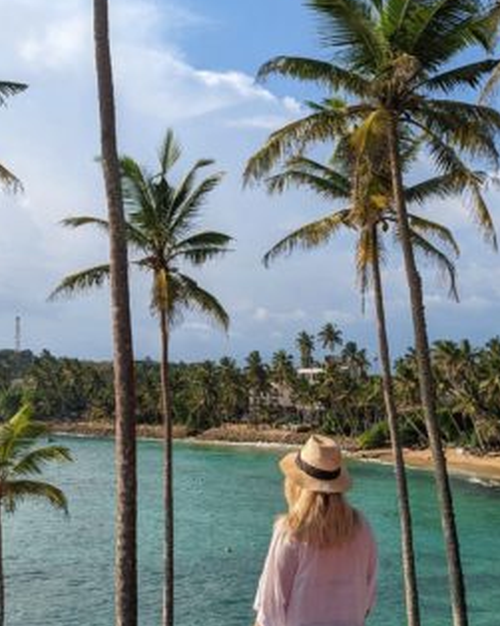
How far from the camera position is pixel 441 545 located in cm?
4695

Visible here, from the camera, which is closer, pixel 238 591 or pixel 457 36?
pixel 457 36

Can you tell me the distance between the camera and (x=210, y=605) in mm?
34392

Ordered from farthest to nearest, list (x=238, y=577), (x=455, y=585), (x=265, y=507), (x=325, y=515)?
(x=265, y=507) > (x=238, y=577) > (x=455, y=585) > (x=325, y=515)

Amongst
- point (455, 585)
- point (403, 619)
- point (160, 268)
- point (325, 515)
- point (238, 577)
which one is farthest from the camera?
point (238, 577)

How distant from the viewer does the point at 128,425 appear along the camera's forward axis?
10.2 meters

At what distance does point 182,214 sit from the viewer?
1764cm

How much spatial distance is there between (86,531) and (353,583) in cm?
5123

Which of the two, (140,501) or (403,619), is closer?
(403,619)

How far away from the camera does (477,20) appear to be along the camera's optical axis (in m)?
13.9

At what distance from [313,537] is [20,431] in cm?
1444

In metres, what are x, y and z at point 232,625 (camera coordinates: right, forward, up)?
(-0.65, 31.27, -11.23)

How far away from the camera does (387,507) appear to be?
61781mm

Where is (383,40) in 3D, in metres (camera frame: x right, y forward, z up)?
(2.11, 14.13, 4.25)

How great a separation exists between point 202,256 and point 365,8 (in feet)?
19.4

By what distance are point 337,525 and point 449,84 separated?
37.4ft

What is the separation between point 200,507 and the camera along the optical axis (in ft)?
206

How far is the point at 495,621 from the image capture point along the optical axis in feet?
104

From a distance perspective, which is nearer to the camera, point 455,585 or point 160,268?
point 455,585

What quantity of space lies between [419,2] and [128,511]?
909 cm

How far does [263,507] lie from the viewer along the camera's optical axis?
6281cm

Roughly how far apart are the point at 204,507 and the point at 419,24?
52601 mm

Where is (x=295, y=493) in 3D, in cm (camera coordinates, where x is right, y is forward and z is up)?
(23, 443, -91)
